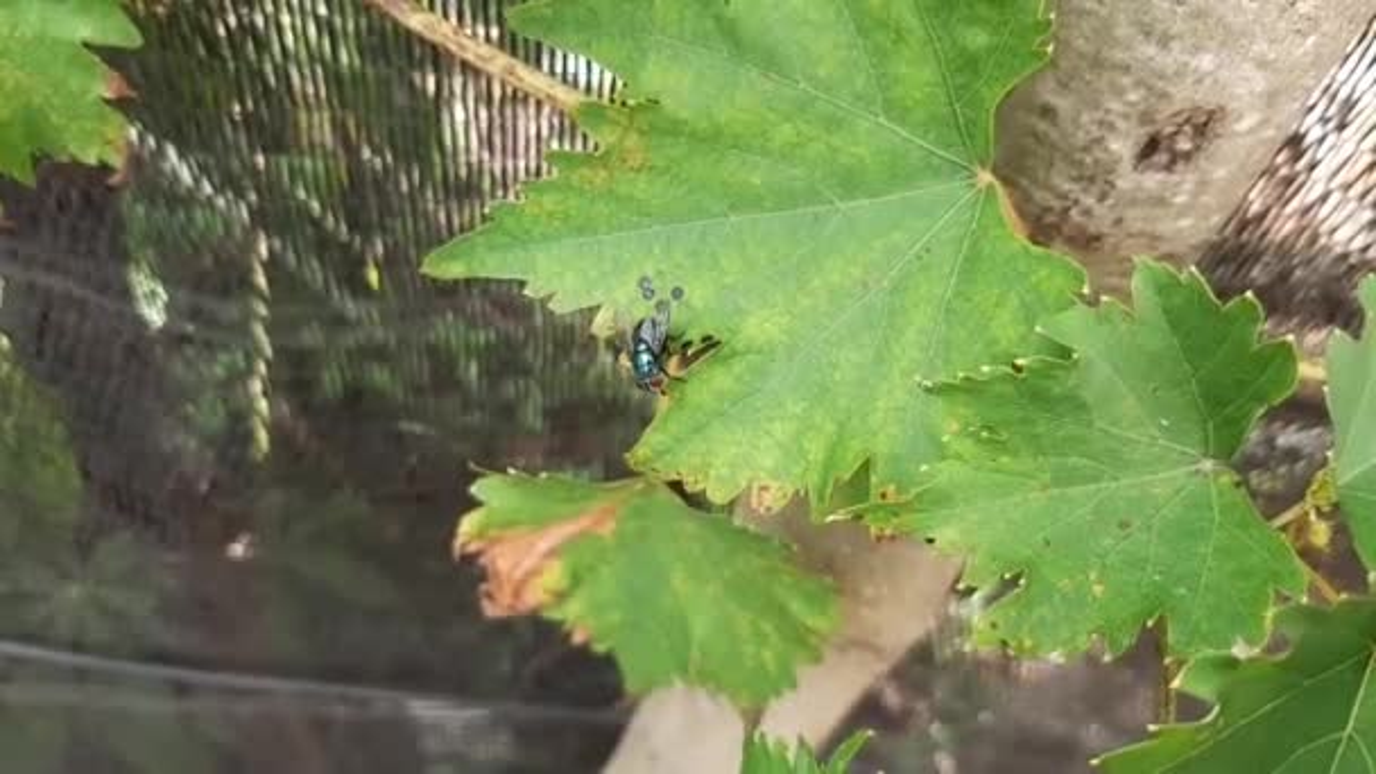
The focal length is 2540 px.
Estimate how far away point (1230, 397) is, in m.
0.309
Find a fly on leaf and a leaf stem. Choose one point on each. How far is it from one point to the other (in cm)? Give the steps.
Fly on leaf: pixel (659, 345), depth ≈ 32.8 cm
Leaf stem: pixel (1166, 675), depth ≈ 34.1 cm
Difference in the image plane ≈ 8.1 cm
Depth difference = 34.1 − 32.8 = 1.3 cm
Total distance = √(difference in the image plane² + depth difference²) = √(8.1² + 1.3²) = 8.2 cm
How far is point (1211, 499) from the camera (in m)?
0.310
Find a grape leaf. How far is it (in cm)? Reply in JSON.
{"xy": [1116, 476], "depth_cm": 31.0}
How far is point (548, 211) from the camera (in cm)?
31.7
